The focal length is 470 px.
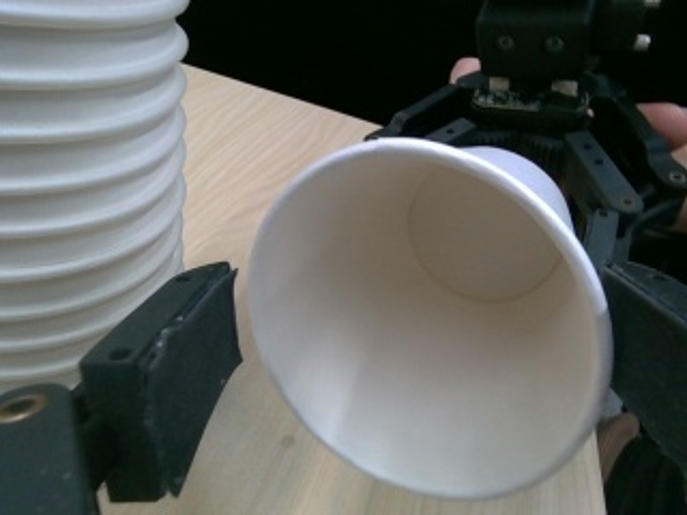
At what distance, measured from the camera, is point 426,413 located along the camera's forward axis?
0.421 ft

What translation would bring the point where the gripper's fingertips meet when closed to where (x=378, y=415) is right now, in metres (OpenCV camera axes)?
(-0.006, 0.036, 0.016)

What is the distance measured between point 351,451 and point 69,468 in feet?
0.26

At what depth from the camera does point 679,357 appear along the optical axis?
61mm

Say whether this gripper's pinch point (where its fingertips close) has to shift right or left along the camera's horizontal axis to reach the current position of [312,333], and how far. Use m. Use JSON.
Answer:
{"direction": "left", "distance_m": 0.025}

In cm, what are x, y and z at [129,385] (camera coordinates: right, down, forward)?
(-2.9, 1.7, 6.5)

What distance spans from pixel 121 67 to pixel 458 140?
0.13 m

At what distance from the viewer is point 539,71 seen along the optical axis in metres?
0.18

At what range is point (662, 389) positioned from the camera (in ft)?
0.21

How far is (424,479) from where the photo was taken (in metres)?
0.11

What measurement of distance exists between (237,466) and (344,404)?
99 mm

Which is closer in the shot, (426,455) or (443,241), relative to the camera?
(426,455)

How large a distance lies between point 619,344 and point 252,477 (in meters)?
0.17

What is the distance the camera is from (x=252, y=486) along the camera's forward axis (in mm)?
196

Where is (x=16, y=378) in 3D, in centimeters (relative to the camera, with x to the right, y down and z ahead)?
(-9.2, 3.4, 13.5)

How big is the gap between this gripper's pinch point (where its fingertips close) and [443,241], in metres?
0.04

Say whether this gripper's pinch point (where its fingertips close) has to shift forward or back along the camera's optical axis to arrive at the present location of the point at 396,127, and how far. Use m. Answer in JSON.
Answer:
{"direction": "forward", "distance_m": 0.087}

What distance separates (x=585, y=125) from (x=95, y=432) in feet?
0.64

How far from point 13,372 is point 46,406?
89 mm

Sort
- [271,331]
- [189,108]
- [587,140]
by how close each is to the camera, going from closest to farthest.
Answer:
[271,331] → [587,140] → [189,108]

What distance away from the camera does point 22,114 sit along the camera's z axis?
0.322 feet

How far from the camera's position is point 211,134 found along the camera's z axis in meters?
0.44

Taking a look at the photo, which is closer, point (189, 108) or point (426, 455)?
point (426, 455)

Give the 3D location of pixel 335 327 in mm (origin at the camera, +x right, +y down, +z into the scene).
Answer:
(-2, 20, 136)

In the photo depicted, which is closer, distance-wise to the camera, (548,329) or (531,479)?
(531,479)

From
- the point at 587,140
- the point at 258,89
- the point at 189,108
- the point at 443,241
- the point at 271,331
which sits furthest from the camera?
the point at 258,89

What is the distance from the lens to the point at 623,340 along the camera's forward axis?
7.2cm
